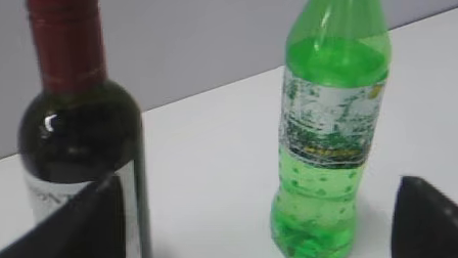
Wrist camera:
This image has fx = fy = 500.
> Hey, is the dark wine bottle at column 83, row 145 within 0.05 m of your fingertips right now?
Nope.
